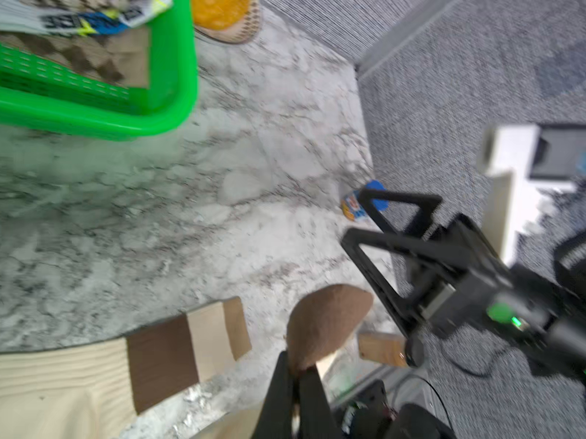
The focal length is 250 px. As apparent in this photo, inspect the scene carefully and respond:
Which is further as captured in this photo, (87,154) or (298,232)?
(298,232)

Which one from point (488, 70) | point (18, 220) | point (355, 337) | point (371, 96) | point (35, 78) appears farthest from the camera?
point (371, 96)

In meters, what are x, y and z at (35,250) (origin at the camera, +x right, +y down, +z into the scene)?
(-0.233, 0.026, 0.218)

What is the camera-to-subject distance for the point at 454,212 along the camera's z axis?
56.6cm

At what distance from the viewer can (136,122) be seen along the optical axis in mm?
207

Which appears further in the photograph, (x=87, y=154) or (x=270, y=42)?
(x=270, y=42)

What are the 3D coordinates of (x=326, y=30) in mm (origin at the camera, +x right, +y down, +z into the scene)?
(83, -443, 623)

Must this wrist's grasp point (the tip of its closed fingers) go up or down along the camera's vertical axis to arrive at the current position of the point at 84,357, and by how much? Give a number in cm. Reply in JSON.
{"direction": "down", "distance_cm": 6.8}

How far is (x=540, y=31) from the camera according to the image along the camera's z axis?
46.7 centimetres

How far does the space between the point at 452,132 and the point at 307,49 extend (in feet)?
1.225

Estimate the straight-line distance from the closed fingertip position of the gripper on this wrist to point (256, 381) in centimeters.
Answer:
27.7

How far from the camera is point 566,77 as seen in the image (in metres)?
0.442

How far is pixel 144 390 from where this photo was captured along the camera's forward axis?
0.245 metres

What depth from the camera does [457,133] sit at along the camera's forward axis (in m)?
0.563

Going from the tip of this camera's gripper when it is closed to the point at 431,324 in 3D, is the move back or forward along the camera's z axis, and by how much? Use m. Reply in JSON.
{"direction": "forward", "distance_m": 0.066}

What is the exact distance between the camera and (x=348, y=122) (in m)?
0.604

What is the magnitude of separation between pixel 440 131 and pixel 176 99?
58.7 cm

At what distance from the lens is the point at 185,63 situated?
25.0 cm

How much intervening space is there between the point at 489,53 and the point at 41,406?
2.760ft

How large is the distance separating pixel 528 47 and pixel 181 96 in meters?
0.638

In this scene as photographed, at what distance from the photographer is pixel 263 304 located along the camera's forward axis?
35.3 centimetres

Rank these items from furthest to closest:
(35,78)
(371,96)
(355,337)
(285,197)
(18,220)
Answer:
(371,96) > (355,337) > (285,197) > (35,78) > (18,220)

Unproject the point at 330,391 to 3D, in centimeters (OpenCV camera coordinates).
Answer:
(6.2, 26.5, 39.7)

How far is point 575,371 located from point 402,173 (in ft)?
1.733

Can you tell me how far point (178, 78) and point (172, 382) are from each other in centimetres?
29.8

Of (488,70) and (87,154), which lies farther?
(488,70)

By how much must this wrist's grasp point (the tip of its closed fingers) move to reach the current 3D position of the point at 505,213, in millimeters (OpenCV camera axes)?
(143, -56, 72)
